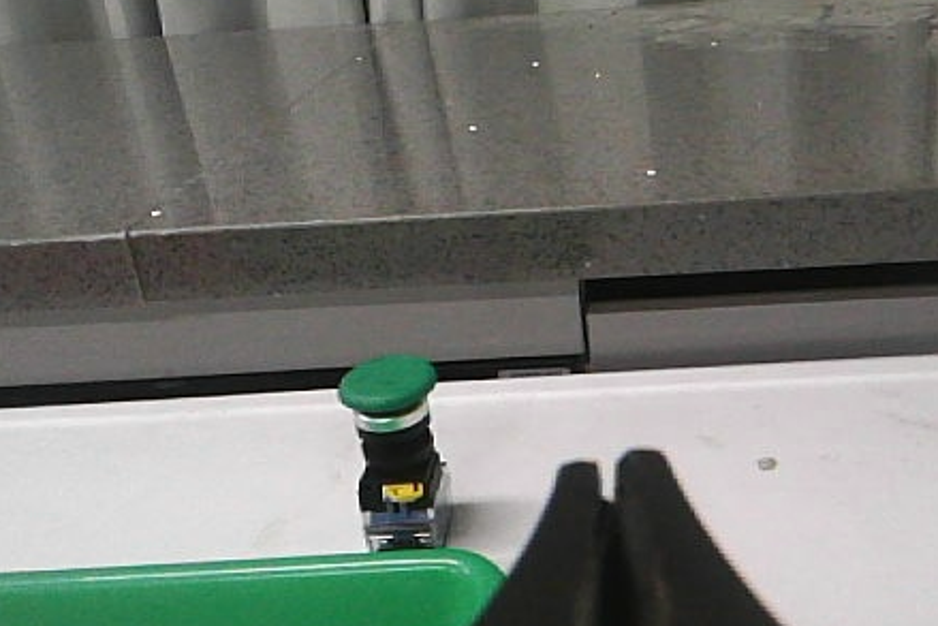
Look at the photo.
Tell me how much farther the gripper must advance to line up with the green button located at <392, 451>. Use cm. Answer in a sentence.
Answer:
Along the tool axis, the green button located at <392, 451> sits beyond the tool tip by 26.0 centimeters.
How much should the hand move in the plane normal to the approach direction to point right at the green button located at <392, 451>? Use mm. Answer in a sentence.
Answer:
The in-plane displacement from the gripper axis to the green button located at <392, 451> amounts to 87 millimeters to the left and 149 millimeters down.
